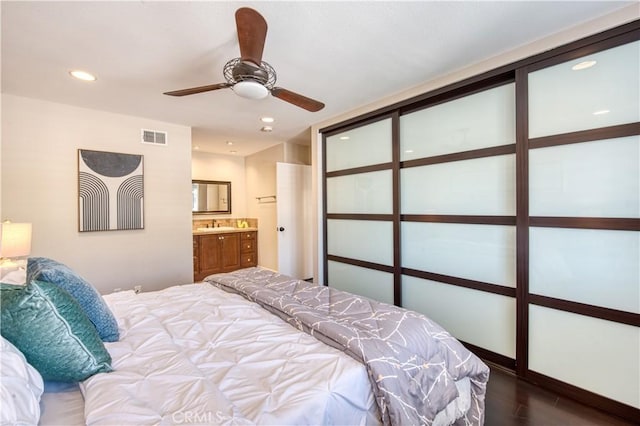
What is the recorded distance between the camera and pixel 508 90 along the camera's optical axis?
2227 millimetres

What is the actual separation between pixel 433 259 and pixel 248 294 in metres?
1.74

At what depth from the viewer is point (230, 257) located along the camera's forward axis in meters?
5.29

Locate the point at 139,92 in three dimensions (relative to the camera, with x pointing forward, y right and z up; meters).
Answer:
(2.72, -1.73, 1.16)

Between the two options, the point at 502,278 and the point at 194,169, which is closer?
the point at 502,278

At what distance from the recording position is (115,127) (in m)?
3.30

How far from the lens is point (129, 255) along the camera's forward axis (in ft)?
11.1

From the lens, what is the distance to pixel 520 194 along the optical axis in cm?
209

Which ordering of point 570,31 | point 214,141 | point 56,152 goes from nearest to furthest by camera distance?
point 570,31, point 56,152, point 214,141

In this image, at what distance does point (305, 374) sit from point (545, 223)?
195 centimetres

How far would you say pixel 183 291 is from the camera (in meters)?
2.24

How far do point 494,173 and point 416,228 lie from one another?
0.86m

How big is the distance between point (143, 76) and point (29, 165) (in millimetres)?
1622

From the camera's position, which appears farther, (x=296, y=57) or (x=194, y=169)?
(x=194, y=169)

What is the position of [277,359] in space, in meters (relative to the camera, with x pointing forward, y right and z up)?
(1.22, -0.18, -0.63)

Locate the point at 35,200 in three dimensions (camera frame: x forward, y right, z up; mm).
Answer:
(2873, -2881, 127)

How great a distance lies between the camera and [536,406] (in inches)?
71.9

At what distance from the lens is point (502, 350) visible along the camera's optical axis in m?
2.27

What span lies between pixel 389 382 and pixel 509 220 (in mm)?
1698

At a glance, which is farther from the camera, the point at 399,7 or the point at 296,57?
the point at 296,57

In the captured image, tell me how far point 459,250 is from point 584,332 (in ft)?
3.08

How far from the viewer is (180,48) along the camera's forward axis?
2006 millimetres

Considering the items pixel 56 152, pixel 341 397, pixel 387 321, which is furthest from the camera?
pixel 56 152
